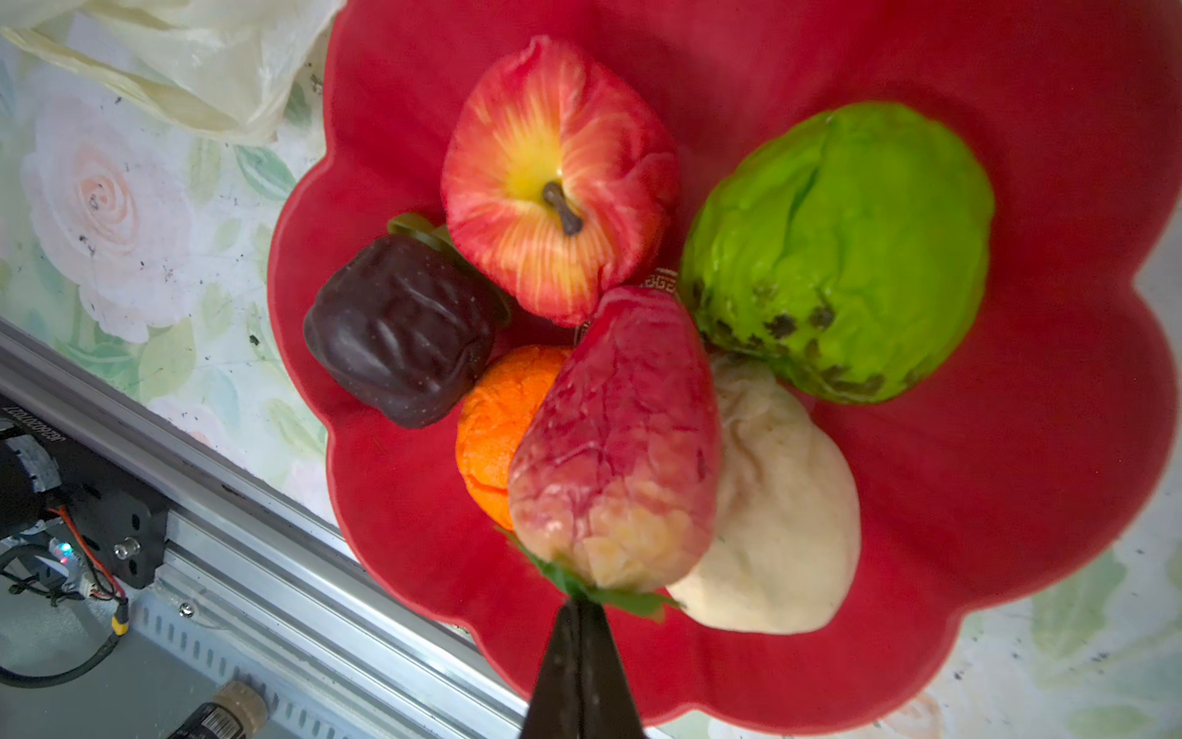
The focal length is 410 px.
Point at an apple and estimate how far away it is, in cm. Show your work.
Pixel: (560, 188)
Edges: (466, 102), (650, 261)
Size in pixels = √((650 − 466)² + (261 − 102)²) = 243 px
True size ≈ 6.0 cm
Depth = focal length × true size / size in pixels = 410 × 6.0 / 243 = 10.1 cm
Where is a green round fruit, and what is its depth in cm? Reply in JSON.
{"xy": [835, 263], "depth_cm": 8.8}
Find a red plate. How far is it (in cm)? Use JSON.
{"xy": [1007, 465], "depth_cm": 11.9}
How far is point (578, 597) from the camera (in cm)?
8.0
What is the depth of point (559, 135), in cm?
10.0
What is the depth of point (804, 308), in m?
0.09
